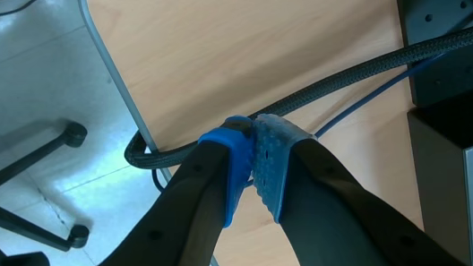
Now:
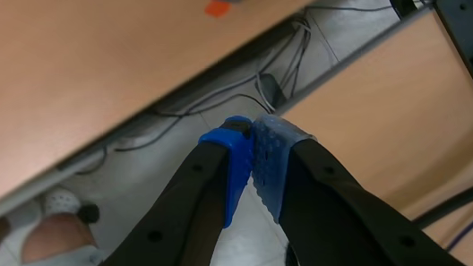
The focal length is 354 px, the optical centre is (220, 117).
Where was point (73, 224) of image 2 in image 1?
out of view
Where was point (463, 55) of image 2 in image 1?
out of view
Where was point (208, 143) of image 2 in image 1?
on the gripper
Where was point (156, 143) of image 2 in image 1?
[21, 11]
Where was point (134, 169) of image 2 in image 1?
out of view
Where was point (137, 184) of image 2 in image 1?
out of view
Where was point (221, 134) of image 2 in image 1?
on the gripper
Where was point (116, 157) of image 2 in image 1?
out of view
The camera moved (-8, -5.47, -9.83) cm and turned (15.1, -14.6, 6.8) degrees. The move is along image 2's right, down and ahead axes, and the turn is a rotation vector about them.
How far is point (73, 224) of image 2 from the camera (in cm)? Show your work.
In image 1: out of view, so can't triangulate
Estimated depth ≈ 87.3 cm
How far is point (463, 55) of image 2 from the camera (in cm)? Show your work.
In image 1: out of view, so can't triangulate
Estimated depth ≈ 35.3 cm
